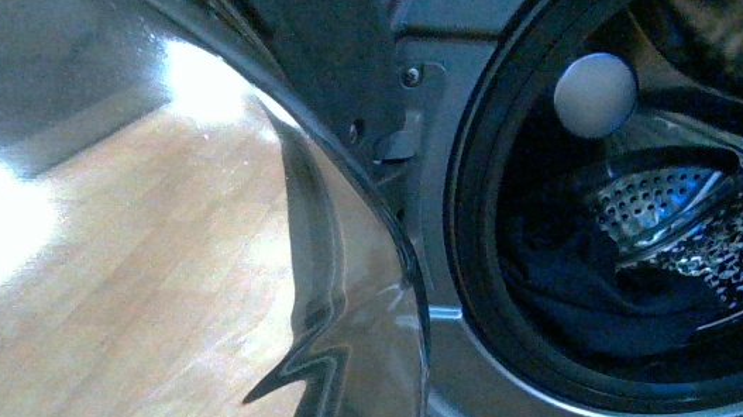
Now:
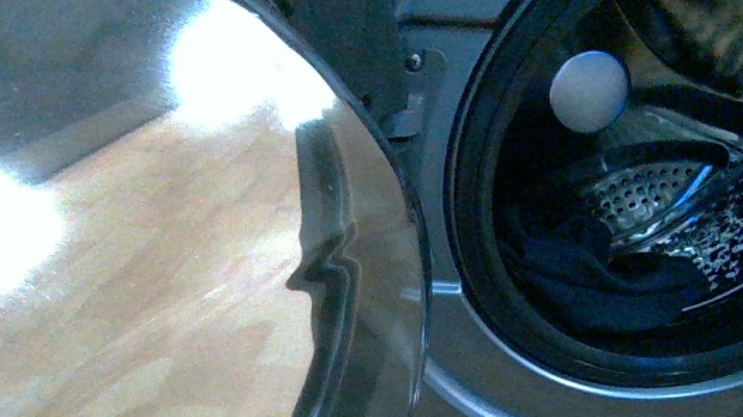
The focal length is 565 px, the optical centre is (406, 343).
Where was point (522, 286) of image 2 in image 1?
[526, 308]
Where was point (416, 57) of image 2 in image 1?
[414, 71]
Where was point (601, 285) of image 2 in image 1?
[609, 307]
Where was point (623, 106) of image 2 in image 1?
[631, 110]
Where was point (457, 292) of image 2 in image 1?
[457, 317]
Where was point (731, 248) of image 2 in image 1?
[741, 259]
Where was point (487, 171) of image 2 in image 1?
[490, 192]
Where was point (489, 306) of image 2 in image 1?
[492, 332]
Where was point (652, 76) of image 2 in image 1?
[660, 79]
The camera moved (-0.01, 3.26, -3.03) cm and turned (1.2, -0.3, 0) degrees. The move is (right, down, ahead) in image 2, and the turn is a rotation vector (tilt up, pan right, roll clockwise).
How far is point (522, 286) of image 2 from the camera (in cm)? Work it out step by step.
Same point in image 1: (526, 308)
Lens distortion: small
Without the rotation = (526, 308) rotated by (-1.2, 0.3, 0) degrees = (529, 320)
Shift in y = 320 − 286 = 34 px
Pixels from centre = 320 − 343 = -23 px
Depth = (focal length × move down − pixels from centre × move ahead) / shift = (565 × 3.26 − (-23) × (-3.03)) / 34 = (1841.9 − 69.69) / 34 = 1772.21 / 34 = 52.1 cm
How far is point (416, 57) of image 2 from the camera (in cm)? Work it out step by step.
Same point in image 1: (414, 71)
Lens distortion: small
Without the rotation = (414, 71) rotated by (-1.2, 0.3, 0) degrees = (417, 85)
Shift in y = 85 − 57 = 28 px
Pixels from centre = 85 − 343 = -258 px
Depth = (focal length × move down − pixels from centre × move ahead) / shift = (565 × 3.26 − (-258) × (-3.03)) / 28 = (1841.9 − 781.74) / 28 = 1060.16 / 28 = 37.9 cm
